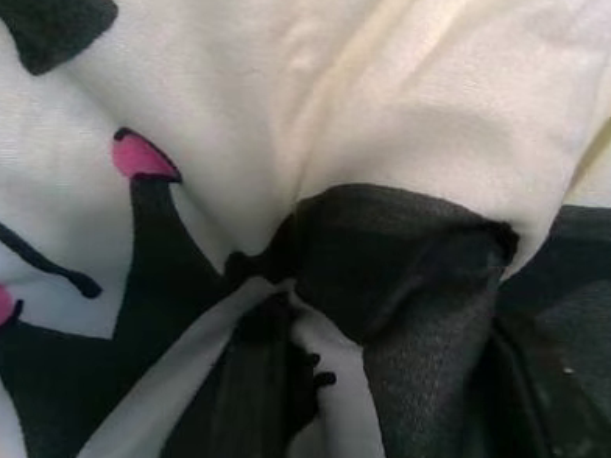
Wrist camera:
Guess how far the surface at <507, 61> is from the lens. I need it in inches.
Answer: 3.3 in
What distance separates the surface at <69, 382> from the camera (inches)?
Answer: 4.1 in
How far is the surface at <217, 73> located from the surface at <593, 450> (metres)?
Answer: 0.064 m
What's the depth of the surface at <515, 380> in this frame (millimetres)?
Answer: 81 mm
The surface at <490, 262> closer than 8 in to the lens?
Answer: Yes
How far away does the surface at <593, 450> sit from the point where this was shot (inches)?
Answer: 2.8 in
